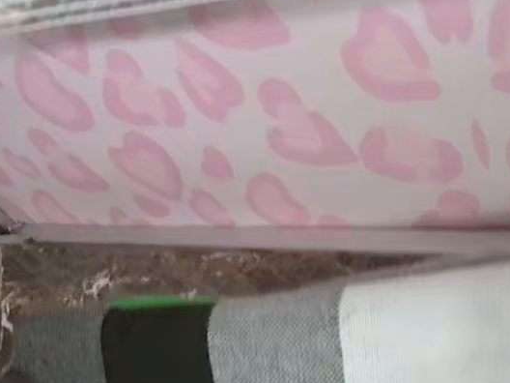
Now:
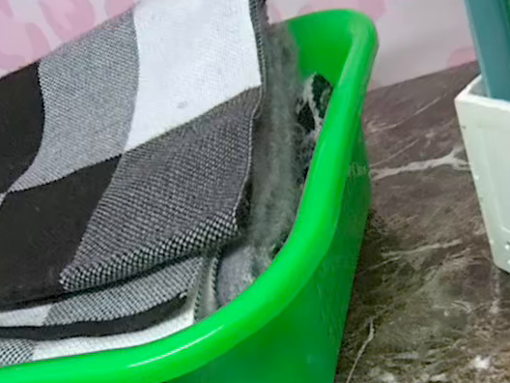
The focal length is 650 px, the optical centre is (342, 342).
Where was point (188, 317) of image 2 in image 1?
out of view
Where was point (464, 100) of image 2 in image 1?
out of view
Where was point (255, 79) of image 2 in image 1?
out of view
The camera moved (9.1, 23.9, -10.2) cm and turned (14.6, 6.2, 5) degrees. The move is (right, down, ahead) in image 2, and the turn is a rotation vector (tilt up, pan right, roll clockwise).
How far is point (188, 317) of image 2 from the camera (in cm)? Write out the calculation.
Match in image 1: out of view, so can't triangulate
Estimated depth ≈ 24.3 cm
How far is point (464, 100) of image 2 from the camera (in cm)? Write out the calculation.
Match in image 1: out of view, so can't triangulate
Estimated depth ≈ 27.2 cm
